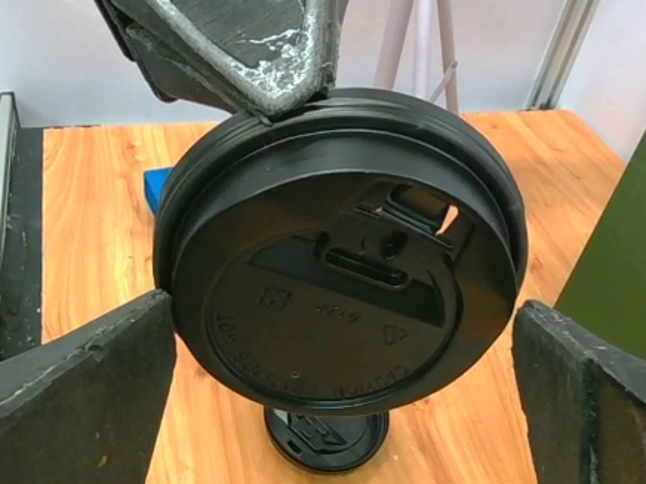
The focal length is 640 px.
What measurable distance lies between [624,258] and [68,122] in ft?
2.11

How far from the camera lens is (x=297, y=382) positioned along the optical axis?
16.0 centimetres

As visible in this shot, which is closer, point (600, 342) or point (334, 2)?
point (600, 342)

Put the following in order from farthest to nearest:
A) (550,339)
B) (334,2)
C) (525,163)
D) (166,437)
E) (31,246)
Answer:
1. (525,163)
2. (31,246)
3. (166,437)
4. (334,2)
5. (550,339)

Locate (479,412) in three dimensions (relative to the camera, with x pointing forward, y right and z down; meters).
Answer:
(0.505, 0.126, 0.137)

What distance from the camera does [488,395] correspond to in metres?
0.52

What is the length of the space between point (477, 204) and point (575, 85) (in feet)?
2.88

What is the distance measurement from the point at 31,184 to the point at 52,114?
0.541ft

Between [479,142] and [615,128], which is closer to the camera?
[479,142]

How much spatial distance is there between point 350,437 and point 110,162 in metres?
0.40

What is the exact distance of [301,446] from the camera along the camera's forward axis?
0.45 meters

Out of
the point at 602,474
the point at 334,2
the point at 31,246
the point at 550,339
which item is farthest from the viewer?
the point at 31,246

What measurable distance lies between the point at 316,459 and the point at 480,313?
332 mm

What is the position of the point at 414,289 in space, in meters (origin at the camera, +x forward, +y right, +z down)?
(0.141, 0.021, 0.010)

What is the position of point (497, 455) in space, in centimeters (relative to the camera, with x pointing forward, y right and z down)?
(47.8, 13.3, 16.2)

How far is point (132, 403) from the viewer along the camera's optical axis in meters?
0.13

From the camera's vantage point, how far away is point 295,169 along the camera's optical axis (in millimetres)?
123

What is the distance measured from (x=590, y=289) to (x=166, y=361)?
0.40 m

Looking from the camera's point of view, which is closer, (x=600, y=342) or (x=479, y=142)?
(x=600, y=342)

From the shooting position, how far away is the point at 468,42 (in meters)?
0.86

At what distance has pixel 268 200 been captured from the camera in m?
0.12

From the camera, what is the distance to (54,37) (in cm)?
71.1

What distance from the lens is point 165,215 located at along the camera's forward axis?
0.14m
